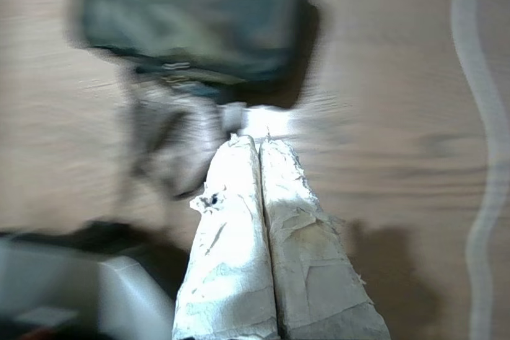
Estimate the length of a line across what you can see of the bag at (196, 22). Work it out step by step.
Real size ≈ 30.3 cm
Edges: (80, 22), (298, 22)
Size in pixels = 298 - 80 = 218 px
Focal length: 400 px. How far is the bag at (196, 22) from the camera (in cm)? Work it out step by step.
Depth = focal length * real size / size in pixels = 400 * 30.3 / 218 = 55.6 cm
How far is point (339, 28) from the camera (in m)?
0.674
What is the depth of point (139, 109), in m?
0.740
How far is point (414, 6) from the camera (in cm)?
65.2
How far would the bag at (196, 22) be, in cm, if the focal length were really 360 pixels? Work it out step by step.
Depth = focal length * real size / size in pixels = 360 * 30.3 / 218 = 50.0 cm
